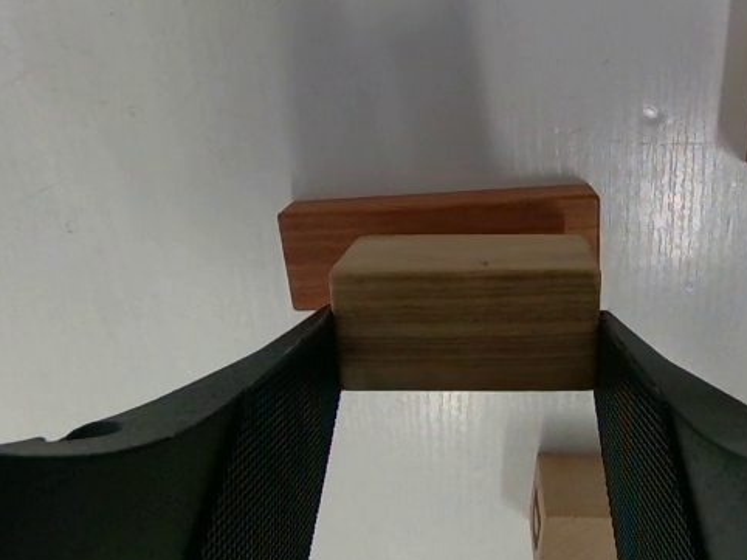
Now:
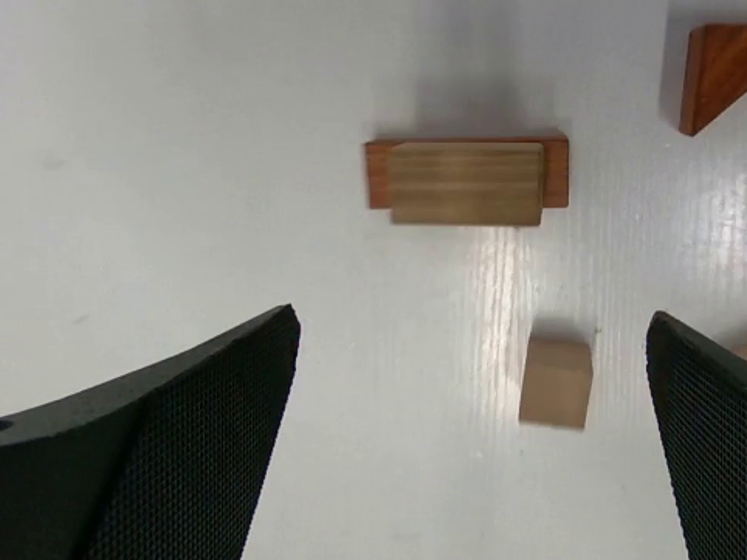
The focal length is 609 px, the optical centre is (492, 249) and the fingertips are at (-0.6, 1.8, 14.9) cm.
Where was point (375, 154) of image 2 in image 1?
[296, 231]
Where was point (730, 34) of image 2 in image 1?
out of view
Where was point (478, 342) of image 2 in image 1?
[469, 467]
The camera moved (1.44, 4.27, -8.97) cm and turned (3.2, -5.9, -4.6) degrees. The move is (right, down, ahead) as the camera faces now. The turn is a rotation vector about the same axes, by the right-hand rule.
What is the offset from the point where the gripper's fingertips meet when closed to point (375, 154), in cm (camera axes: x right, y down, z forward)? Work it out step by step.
Same point in image 1: (296, 231)
Lens distortion: small
Without the rotation = (296, 231) rotated by (-3.2, 5.9, 4.6) degrees = (364, 252)
Shift in y = 252 - 154 = 98 px
Pixels from centre = 252 - 249 = 3 px
Depth = (focal length * move down - pixels from centre * move ahead) / shift = (609 * 4.27 - 3 * (-8.97)) / 98 = (2600.43 - (-26.91)) / 98 = 2627.34 / 98 = 26.8 cm
Right of the camera = (x - centre x) * depth / focal length = (375 - 492) * 26.8 / 609 = -5.1 cm
Down from the camera = (y - centre y) * depth / focal length = (154 - 249) * 26.8 / 609 = -4.2 cm
Offset = (right, down, depth) - fingertips = (-5.1, -4.2, 26.8) - (-0.6, 1.8, 14.9) = (-4.5, -6.0, 11.9) cm
Between the fingers? no
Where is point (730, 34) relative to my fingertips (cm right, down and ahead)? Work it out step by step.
Same point in image 1: out of view, so can't triangulate
Estimated depth ≈ 22.3 cm
Right of the camera = (x - centre x) * depth / focal length = (730 - 492) * 22.3 / 609 = 8.7 cm
Down from the camera = (y - centre y) * depth / focal length = (34 - 249) * 22.3 / 609 = -7.9 cm
Offset = (right, down, depth) - fingertips = (8.7, -7.9, 22.3) - (-0.6, 1.8, 14.9) = (9.3, -9.7, 7.4) cm
Between the fingers? no
